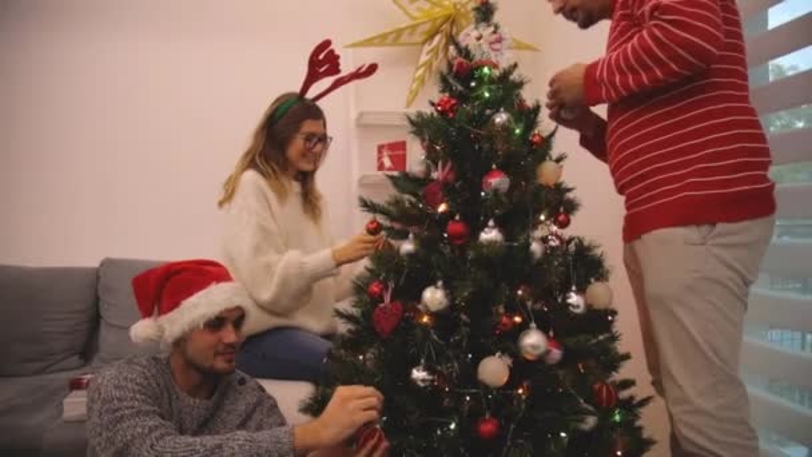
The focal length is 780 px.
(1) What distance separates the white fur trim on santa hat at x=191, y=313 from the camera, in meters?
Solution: 1.744 meters.
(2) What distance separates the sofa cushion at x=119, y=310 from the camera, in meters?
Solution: 2.828 meters.
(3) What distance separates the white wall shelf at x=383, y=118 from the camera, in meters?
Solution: 3.227 meters.
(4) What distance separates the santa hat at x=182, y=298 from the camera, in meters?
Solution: 1.793 meters.
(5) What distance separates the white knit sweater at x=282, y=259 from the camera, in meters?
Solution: 2.087 meters.
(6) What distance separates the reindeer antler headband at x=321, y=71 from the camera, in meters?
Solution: 2.596 meters.
